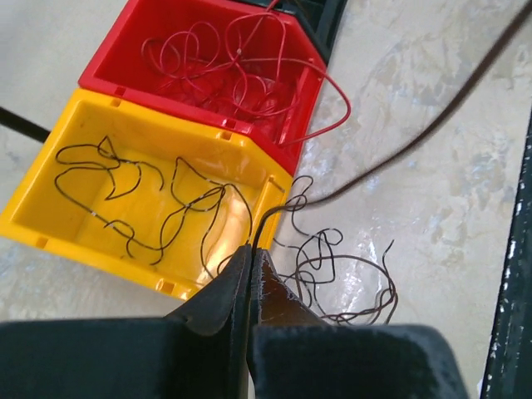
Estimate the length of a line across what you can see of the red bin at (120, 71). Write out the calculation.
Real size ~ 18.3 cm
Edge pixels: (116, 22), (314, 105)
Size in pixels = sqrt((314 - 116)**2 + (105 - 22)**2) = 215 px
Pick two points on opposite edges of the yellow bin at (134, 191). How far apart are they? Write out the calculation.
Real size ~ 11.8 cm
Edge pixels: (119, 275), (174, 117)
Size in pixels = sqrt((174 - 119)**2 + (275 - 117)**2) = 167 px
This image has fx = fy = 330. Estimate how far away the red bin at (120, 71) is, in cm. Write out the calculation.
Depth = focal length * real size / size in pixels = 330 * 18.3 / 215 = 28.1 cm
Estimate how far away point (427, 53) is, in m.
0.367
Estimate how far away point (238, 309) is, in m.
0.083
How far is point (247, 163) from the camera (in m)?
0.258
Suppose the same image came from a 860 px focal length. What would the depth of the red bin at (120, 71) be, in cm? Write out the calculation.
Depth = focal length * real size / size in pixels = 860 * 18.3 / 215 = 73.2 cm
